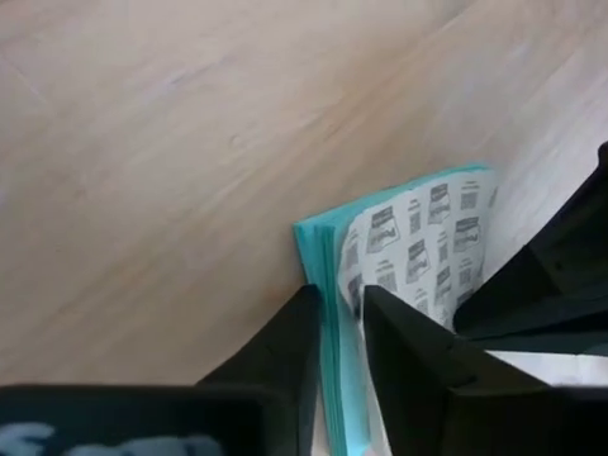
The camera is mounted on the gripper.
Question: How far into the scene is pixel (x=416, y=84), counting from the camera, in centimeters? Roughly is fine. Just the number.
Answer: 13

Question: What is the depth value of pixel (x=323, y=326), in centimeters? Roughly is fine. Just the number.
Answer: 11

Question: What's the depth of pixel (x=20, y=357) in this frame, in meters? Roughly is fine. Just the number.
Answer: 0.07

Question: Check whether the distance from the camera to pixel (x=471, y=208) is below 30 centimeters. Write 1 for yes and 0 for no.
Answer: 1

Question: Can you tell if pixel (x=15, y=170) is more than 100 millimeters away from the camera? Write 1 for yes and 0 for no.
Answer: 0

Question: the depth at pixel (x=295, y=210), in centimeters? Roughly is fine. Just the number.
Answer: 11

